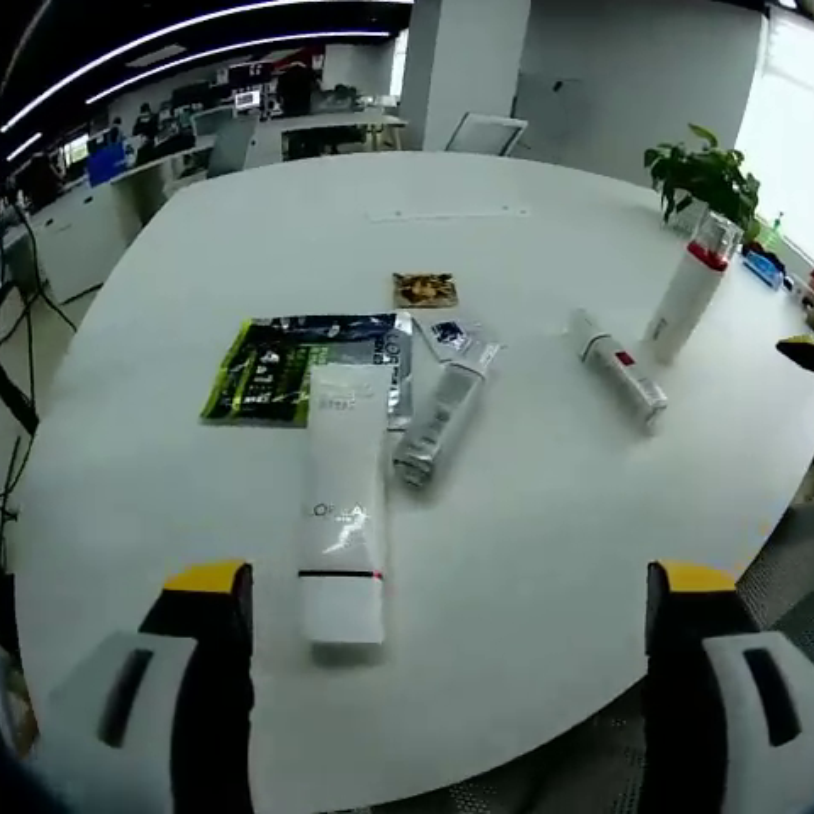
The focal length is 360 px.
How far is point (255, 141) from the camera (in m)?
1.433
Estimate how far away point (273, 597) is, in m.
0.158
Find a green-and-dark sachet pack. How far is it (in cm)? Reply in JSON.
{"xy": [301, 365], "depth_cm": 26.2}
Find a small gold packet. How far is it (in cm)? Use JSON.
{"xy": [426, 290], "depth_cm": 34.8}
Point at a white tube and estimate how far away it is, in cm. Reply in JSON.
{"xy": [343, 518], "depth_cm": 16.6}
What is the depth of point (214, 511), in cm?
18.3
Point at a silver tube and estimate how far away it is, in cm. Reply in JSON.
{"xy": [440, 416], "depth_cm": 21.3}
